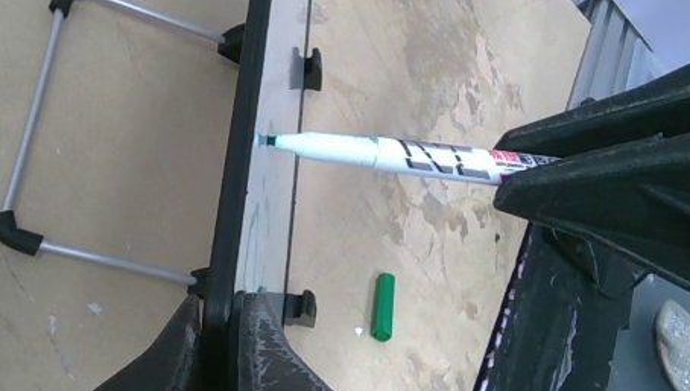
[request] which of the point at (566,152) and the point at (353,260) does the camera see from farther away
[reply] Probably the point at (353,260).
[request] How far does the point at (327,6) lie from the point of view of this shot? No need to be exact.
[reply] That's 49 cm.
[request] What's the z-distance of the point at (671,34) from the camera? No need to be exact.
[reply] Looks like 81 cm.
[request] Taking depth into account, what's the distance between the point at (327,6) and the point at (353,260)? No need to be exact.
[reply] About 19 cm apart.
[request] What's the range from the camera to the point at (342,117)? No need to be exact.
[reply] Roughly 46 cm.
[request] Please tell me the depth of the point at (462,218) as seen from the camera. No need to be exact.
[reply] Looks like 51 cm.
[request] So how far away from us is the point at (394,19) in this picture? No need to be exact.
[reply] 54 cm, roughly.
[request] Give the 3D distance separating the point at (342,117) and the point at (394,19). No need to be exact.
[reply] roughly 13 cm
